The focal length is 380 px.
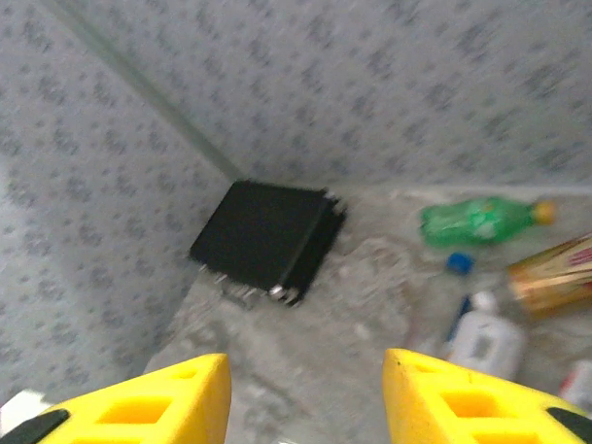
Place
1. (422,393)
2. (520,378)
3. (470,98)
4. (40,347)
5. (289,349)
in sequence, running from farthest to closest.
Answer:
(40,347)
(289,349)
(470,98)
(520,378)
(422,393)

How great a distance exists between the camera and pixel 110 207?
744mm

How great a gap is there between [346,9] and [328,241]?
356mm

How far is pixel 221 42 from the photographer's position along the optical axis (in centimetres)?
58.0

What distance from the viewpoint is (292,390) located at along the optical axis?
1.826 ft

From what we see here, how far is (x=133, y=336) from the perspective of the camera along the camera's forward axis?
796mm

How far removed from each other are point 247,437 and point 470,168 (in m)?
0.524

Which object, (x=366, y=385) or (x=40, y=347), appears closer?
(x=366, y=385)

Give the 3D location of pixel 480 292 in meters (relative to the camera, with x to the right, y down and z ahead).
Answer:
(0.239, 0.092, 0.483)

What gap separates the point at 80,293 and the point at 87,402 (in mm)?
751

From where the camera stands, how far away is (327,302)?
0.610 meters

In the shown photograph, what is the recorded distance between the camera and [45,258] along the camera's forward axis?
0.669 metres

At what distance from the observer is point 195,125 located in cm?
83.9

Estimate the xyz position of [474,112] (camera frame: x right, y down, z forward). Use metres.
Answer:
(0.230, -0.142, 0.483)

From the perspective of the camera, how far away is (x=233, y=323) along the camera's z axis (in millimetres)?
702

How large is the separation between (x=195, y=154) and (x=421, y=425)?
0.868 metres

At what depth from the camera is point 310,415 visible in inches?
20.40

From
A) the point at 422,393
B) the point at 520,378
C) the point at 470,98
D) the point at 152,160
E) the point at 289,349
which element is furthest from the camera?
the point at 152,160

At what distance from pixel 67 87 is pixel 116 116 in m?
0.091

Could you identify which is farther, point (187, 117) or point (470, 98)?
point (187, 117)

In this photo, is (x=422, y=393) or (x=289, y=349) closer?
(x=422, y=393)

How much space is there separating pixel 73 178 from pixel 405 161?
0.591 m

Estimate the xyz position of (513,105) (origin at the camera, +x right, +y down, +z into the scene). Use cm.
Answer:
(26.1, -14.0, 44.8)
